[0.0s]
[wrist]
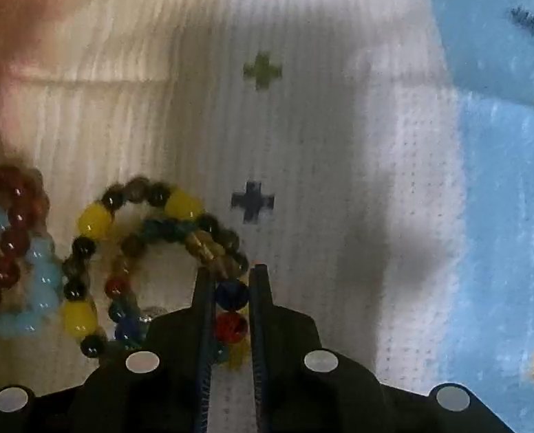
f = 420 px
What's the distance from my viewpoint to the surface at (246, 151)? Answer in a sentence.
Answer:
The surface at (246, 151) is at a depth of 16.5cm.
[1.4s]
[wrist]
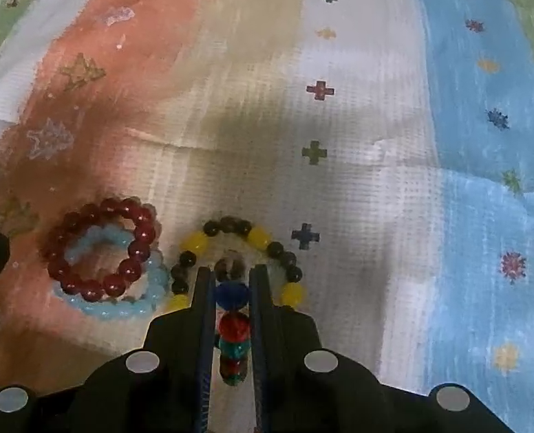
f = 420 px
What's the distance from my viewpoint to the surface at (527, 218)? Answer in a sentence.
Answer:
In camera coordinates, the surface at (527, 218) has a depth of 24.7cm.
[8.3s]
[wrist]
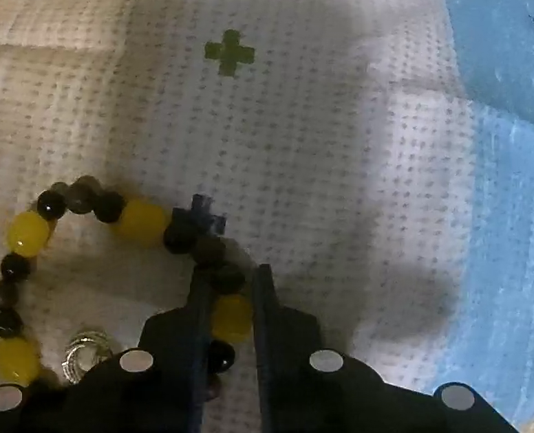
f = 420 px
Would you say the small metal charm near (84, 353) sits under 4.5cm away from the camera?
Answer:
No
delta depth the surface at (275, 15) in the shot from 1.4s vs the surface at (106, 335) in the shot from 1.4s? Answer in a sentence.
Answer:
Relative to the camera, the surface at (275, 15) in the shot from 1.4s is deeper than the surface at (106, 335) in the shot from 1.4s by 10.5cm.
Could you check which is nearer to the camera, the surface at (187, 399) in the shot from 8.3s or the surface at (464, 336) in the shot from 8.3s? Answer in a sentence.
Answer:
Of the surface at (187, 399) in the shot from 8.3s and the surface at (464, 336) in the shot from 8.3s, the camera is closer to the surface at (187, 399) in the shot from 8.3s.
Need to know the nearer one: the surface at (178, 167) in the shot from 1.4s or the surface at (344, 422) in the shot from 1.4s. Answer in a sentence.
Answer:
Of the surface at (178, 167) in the shot from 1.4s and the surface at (344, 422) in the shot from 1.4s, the lower depth value goes to the surface at (344, 422) in the shot from 1.4s.
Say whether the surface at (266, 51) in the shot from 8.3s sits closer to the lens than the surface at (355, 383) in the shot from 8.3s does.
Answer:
No
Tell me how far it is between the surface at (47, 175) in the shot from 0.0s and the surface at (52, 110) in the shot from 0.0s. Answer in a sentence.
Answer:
As the crow flies, the surface at (47, 175) in the shot from 0.0s to the surface at (52, 110) in the shot from 0.0s is 3.2cm.
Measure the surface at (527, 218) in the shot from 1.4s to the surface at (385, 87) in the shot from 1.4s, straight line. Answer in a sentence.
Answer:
In the real scene, the surface at (527, 218) in the shot from 1.4s and the surface at (385, 87) in the shot from 1.4s are separated by 13.9cm, point to point.
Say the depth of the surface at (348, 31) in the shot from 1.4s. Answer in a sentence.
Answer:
From where the picture was taken, the surface at (348, 31) in the shot from 1.4s is about 31.9cm away.
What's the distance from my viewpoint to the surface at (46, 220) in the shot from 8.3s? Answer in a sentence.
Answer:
The surface at (46, 220) in the shot from 8.3s has a depth from the camera of 11.5cm.
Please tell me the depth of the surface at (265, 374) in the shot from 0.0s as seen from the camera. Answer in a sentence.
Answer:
The camera sees the surface at (265, 374) in the shot from 0.0s at a depth of 7.8cm.
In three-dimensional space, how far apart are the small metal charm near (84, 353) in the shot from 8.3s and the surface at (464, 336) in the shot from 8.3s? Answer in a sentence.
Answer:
The small metal charm near (84, 353) in the shot from 8.3s and the surface at (464, 336) in the shot from 8.3s sit about 11.5cm from each other.
